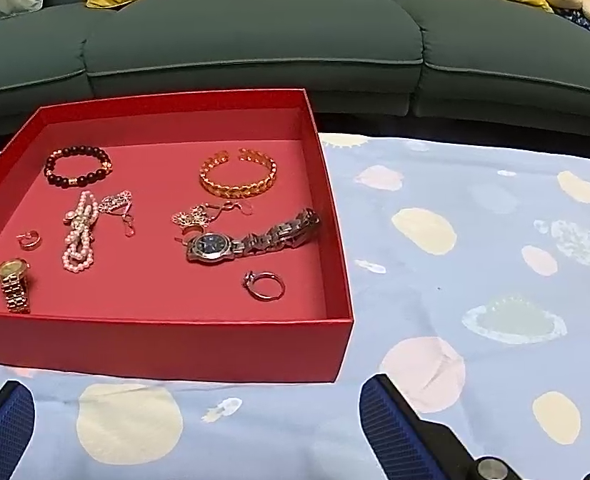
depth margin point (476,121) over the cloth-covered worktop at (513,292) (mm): 708
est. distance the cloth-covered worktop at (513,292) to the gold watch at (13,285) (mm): 307
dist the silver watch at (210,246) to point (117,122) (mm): 171
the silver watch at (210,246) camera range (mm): 266
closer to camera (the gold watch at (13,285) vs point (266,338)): point (266,338)
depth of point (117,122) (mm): 353
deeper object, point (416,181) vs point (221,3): point (221,3)
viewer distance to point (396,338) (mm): 231
